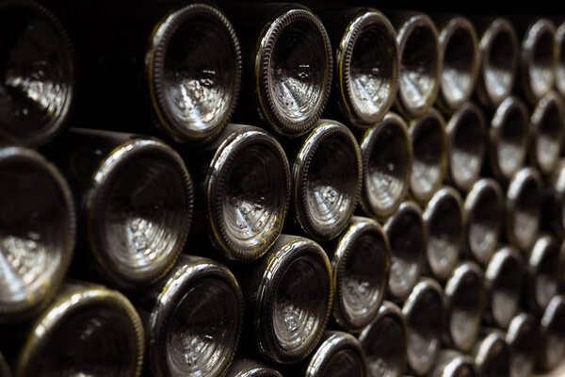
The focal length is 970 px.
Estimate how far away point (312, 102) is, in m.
0.61
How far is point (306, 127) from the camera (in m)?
0.61
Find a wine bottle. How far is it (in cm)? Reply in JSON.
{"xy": [125, 204], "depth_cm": 50.8}
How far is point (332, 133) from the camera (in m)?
0.63
